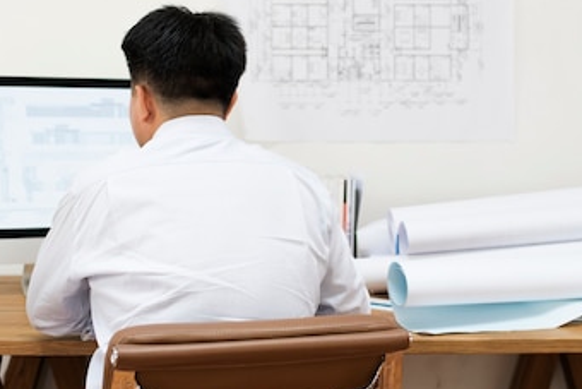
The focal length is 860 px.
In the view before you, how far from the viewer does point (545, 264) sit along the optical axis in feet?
5.71

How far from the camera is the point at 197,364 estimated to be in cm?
105

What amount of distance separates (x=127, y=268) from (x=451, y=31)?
1324mm

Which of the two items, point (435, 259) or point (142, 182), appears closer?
point (142, 182)

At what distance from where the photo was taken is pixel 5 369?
90.8 inches

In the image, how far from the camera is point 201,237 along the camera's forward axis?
4.14 ft

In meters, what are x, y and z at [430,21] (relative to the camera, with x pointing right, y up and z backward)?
(0.37, 0.46, -2.29)

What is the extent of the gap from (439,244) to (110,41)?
100 cm

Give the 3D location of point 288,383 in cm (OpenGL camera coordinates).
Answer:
(0, -25, -113)

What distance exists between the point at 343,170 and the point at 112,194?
42.4 inches

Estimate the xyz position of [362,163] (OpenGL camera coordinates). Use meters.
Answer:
(0.19, 0.08, -2.30)

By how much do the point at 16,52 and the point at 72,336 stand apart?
0.93 metres

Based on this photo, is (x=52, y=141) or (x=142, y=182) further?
(x=52, y=141)

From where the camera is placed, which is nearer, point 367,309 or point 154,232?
point 154,232

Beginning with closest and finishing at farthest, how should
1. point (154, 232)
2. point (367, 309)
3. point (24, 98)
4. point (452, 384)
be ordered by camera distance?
1. point (154, 232)
2. point (367, 309)
3. point (24, 98)
4. point (452, 384)

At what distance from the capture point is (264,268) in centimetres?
128

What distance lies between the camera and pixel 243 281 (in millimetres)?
1269

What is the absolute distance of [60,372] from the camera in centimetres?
215

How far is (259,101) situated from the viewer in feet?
7.43

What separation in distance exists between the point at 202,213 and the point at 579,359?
55.5 inches

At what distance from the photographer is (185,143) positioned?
1350 mm

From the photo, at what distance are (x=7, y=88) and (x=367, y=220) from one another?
3.20 ft

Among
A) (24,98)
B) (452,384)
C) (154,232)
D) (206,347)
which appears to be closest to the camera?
(206,347)
